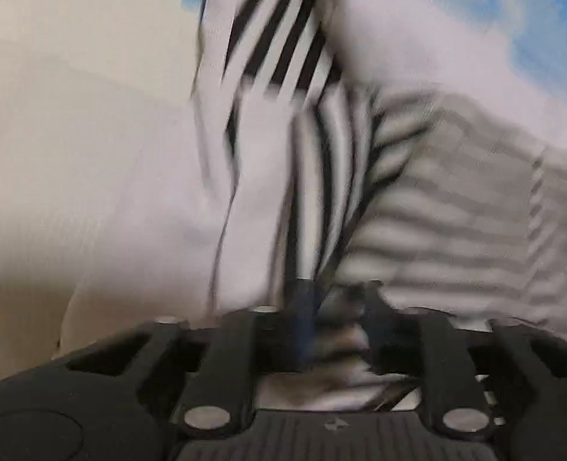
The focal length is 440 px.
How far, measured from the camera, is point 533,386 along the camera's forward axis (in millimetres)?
64

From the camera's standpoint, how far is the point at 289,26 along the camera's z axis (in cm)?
20.7

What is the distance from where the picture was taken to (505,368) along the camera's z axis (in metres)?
0.077

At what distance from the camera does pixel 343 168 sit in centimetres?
17.7

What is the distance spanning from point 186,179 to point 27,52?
10.1cm

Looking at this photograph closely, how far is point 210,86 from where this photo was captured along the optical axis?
191 millimetres

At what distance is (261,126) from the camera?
0.636 ft

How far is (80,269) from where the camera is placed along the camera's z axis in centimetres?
17.2

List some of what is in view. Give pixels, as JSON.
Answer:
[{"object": "black-and-white striped garment", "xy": [471, 191]}]

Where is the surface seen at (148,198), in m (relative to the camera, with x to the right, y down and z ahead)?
(-0.059, -0.013, 0.185)

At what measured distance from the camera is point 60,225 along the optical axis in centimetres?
17.1

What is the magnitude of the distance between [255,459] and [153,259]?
0.136 meters

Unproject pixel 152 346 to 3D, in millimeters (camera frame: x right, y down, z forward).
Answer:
(-28, 25, 88)

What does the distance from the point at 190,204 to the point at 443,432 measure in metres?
0.152

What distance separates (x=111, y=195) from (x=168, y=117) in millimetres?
45

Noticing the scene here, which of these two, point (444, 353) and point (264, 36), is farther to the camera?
point (264, 36)
